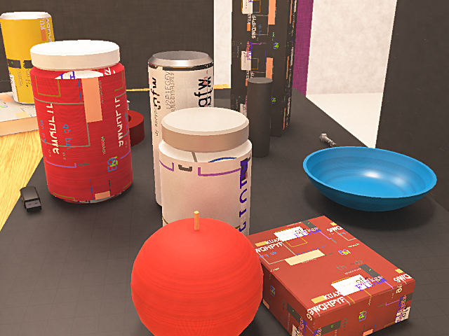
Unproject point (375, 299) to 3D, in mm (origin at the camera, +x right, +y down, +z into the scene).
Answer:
(86, 75, 261)

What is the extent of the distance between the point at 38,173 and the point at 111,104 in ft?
0.47

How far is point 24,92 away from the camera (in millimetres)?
640

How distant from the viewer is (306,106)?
73.1 cm

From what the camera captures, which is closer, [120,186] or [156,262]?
[156,262]

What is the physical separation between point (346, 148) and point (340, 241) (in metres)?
0.19

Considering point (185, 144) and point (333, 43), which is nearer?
point (185, 144)

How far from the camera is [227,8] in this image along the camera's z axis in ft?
11.40

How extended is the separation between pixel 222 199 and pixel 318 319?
10.7 centimetres

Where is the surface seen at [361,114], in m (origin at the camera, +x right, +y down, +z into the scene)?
(0.986, -0.386, 3.298)

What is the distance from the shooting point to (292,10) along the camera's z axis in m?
0.56

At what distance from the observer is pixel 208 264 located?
22.9 cm

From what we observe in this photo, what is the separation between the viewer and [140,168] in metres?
0.50

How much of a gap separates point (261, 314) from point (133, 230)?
0.14 m

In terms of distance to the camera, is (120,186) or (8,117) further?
(8,117)

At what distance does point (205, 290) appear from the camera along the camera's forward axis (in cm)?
22.5

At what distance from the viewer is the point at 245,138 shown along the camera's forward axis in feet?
1.05

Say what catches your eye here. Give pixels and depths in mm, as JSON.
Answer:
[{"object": "jar", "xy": [82, 119], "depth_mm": 384}]
